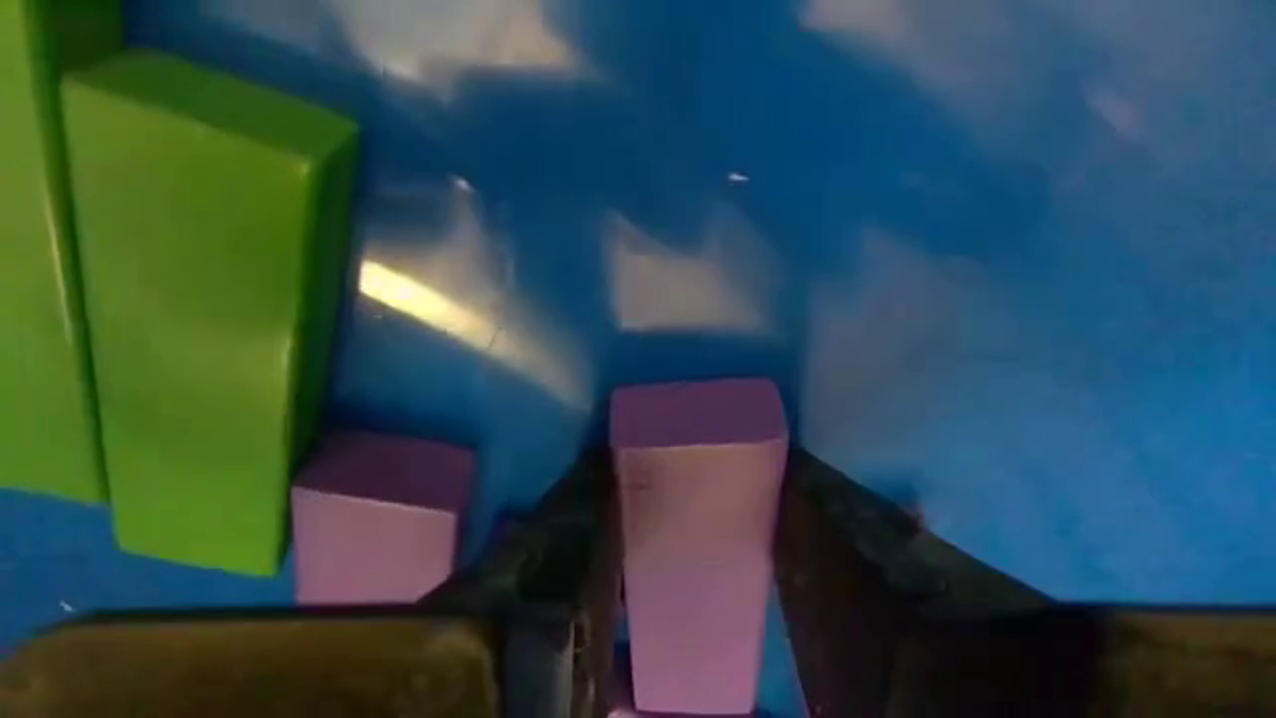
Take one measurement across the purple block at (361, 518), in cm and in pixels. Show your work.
Real size ~ 2.5 cm
Edges: (294, 518), (459, 518)
Size in pixels = 459 - 294 = 165 px
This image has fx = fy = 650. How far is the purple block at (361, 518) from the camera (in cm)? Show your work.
Depth = focal length * real size / size in pixels = 650 * 2.5 / 165 = 9.8 cm
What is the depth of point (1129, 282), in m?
0.088
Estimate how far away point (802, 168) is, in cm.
8.0
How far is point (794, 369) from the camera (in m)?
0.097
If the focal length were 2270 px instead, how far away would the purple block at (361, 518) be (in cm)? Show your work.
Depth = focal length * real size / size in pixels = 2270 * 2.5 / 165 = 34.4 cm
